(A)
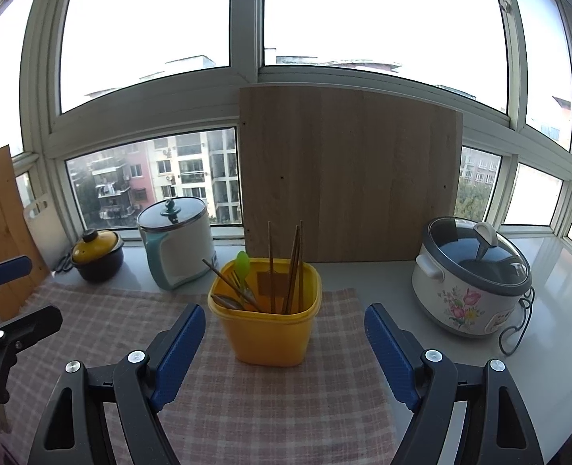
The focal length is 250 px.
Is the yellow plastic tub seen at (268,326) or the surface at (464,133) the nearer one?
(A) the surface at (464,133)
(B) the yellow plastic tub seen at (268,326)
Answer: B
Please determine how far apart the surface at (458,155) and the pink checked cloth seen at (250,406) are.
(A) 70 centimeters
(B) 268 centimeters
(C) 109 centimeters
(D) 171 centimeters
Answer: A
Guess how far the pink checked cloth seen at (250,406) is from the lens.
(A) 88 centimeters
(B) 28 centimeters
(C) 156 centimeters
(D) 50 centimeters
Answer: B
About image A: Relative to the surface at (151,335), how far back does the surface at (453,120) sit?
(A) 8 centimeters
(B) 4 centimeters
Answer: A
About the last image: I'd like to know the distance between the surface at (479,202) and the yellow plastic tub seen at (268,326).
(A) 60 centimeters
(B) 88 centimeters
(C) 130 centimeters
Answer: B
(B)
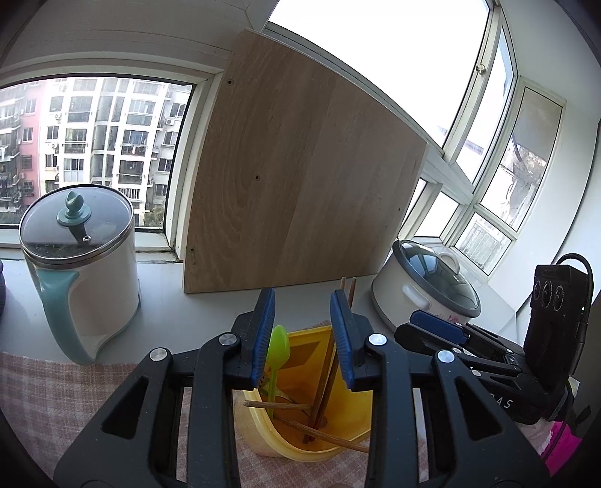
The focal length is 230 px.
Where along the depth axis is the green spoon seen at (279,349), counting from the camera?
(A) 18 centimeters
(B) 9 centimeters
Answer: A
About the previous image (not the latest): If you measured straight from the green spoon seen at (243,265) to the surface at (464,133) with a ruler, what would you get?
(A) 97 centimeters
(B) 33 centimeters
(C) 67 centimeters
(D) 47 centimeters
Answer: C
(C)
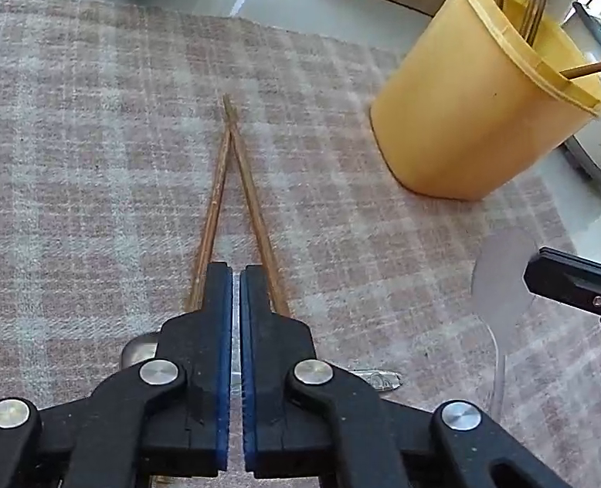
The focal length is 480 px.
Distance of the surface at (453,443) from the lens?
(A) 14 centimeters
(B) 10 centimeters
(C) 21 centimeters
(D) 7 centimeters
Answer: D
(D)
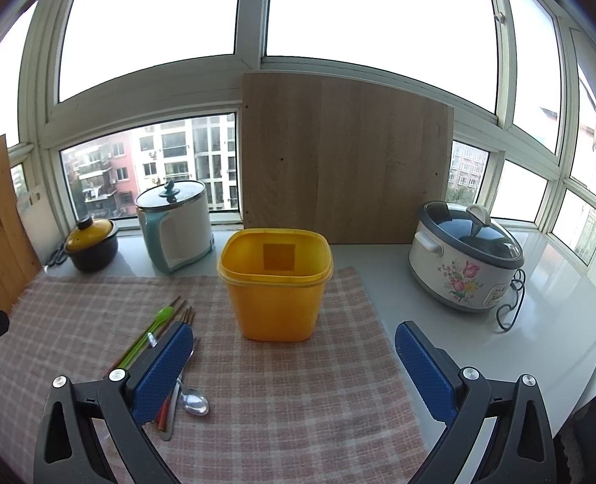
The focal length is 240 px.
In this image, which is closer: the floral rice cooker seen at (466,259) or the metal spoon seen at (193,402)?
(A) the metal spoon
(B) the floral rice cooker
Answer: A
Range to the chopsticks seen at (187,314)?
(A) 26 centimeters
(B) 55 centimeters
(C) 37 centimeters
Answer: C
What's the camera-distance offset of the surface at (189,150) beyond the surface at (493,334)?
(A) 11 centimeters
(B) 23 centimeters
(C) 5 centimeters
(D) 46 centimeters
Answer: B
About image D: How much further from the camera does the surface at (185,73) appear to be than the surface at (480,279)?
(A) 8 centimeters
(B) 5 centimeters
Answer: A
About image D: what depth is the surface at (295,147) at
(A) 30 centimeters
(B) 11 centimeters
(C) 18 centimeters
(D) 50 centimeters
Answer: D
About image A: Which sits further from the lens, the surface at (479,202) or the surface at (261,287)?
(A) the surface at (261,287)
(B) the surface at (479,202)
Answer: B
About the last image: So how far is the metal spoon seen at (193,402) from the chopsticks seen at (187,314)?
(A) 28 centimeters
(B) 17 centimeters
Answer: B
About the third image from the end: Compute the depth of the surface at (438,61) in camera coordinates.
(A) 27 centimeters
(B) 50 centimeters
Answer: B
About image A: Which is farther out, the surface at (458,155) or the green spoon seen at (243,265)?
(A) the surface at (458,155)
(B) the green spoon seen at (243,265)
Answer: A
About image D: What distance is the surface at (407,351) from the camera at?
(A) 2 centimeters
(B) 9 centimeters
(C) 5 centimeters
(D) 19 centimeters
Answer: B
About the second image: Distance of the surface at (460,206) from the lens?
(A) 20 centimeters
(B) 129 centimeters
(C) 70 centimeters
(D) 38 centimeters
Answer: B
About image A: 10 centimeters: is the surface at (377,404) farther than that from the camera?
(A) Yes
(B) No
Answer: A
